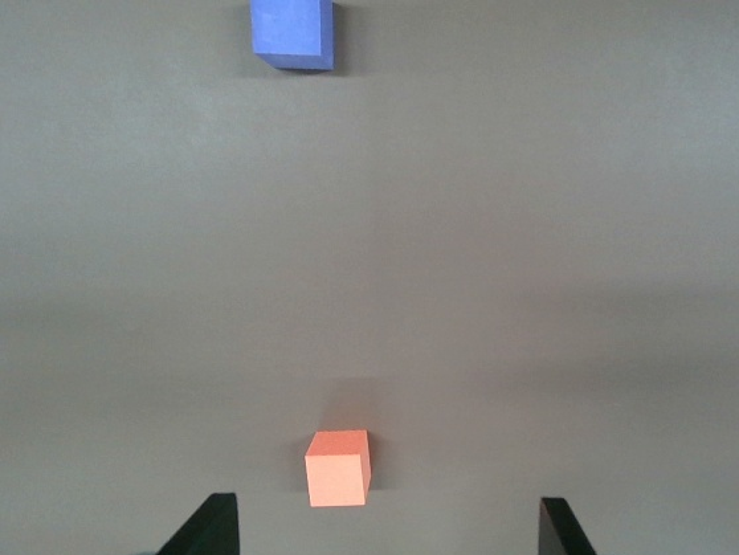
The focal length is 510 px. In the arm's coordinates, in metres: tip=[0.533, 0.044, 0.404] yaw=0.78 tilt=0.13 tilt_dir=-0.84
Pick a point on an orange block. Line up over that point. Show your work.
Orange block: at (337, 456)
Where the gripper would land: (415, 285)
Error right in the image: about -0.087 m
Error up in the image: about -0.177 m
Image right, in the arm's axes = (cos(yaw), sin(yaw)) = (cos(0.78), sin(0.78)) = (0.711, 0.703)
Image up, in the arm's axes = (-sin(yaw), cos(yaw)) = (-0.703, 0.711)
Move = error right * image right + error up * image up = -0.087 * (0.711, 0.703) + (-0.177) * (-0.703, 0.711) = (0.063, -0.187) m
Target = tip + move = (0.533, 0.044) + (0.063, -0.187) = (0.596, -0.143) m
Length of the move = sqrt(0.063^2 + (-0.187)^2) = 0.197 m
Lined up before the move (within 0.02 m)? 0.197 >= 0.02, so no
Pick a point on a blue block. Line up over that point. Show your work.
Blue block: at (293, 29)
Where the gripper would land: (415, 285)
Error right in the image: about -0.101 m
Error up in the image: about 0.236 m
Image right, in the arm's axes = (cos(yaw), sin(yaw)) = (cos(0.78), sin(0.78)) = (0.711, 0.703)
Image up, in the arm's axes = (-sin(yaw), cos(yaw)) = (-0.703, 0.711)
Move = error right * image right + error up * image up = -0.101 * (0.711, 0.703) + 0.236 * (-0.703, 0.711) = (-0.238, 0.097) m
Target = tip + move = (0.533, 0.044) + (-0.238, 0.097) = (0.295, 0.141) m
Length of the move = sqrt((-0.238)^2 + 0.097^2) = 0.257 m
Lined up before the move (within 0.02 m)? 0.257 >= 0.02, so no
